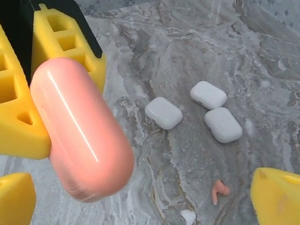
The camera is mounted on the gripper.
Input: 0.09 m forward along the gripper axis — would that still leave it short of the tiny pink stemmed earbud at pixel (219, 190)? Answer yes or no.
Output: yes
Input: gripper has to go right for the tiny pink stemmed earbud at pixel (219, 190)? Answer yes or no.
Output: yes
